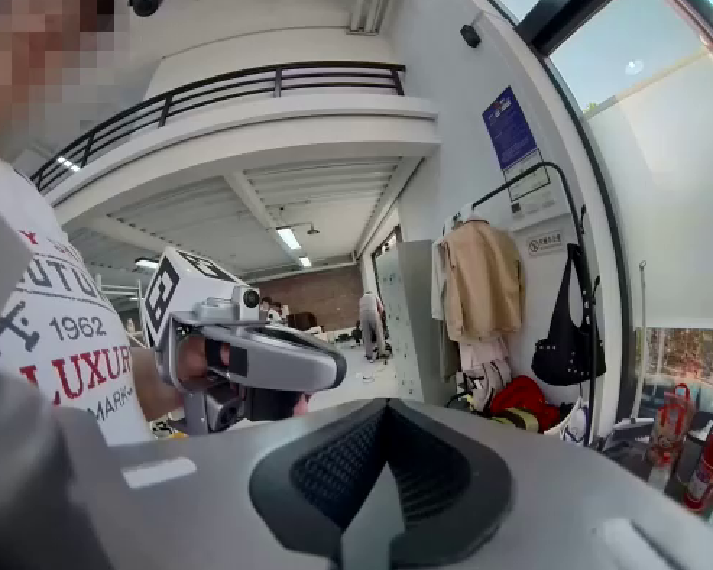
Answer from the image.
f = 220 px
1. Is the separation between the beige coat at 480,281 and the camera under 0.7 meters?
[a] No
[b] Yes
[a] No
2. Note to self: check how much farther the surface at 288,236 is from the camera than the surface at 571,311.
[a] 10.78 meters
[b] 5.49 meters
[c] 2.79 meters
[c] 2.79 meters
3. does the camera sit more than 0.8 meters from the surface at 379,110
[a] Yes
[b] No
[a] Yes
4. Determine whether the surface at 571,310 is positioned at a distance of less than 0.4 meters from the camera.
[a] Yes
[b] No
[b] No
